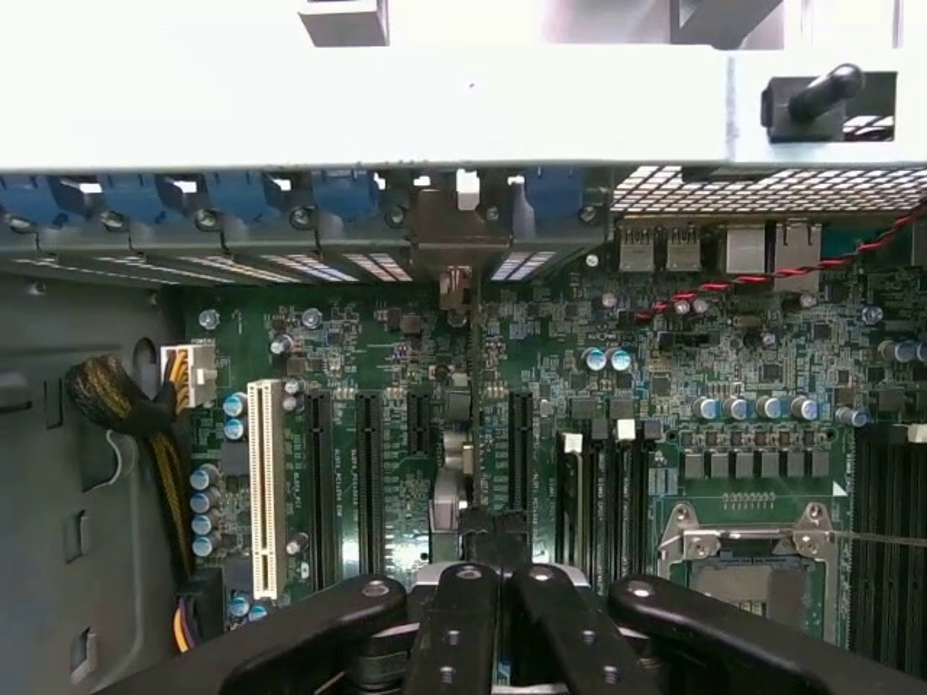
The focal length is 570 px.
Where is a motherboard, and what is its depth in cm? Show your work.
Position in the image: (674, 442)
Edge pixels: (193, 430), (856, 449)
Size in pixels = √((856 − 193)² + (449 − 430)²) = 663 px
Actual size ≈ 27.6 cm
Distance = focal length × actual size / size in pixels = 570 × 27.6 / 663 = 23.7 cm
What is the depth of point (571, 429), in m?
0.234
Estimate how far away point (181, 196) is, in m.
0.118
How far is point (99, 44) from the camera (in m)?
0.079
